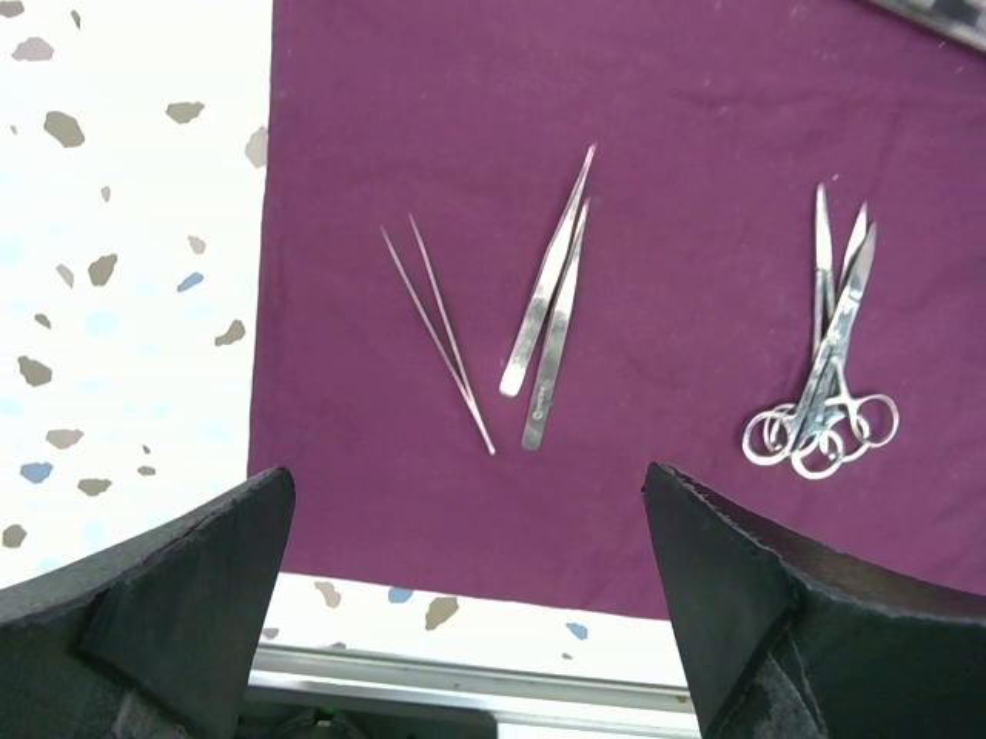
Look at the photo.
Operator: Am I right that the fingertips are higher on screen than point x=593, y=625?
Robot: yes
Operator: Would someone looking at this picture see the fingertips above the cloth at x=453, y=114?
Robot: no
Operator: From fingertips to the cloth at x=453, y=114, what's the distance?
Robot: 214 mm
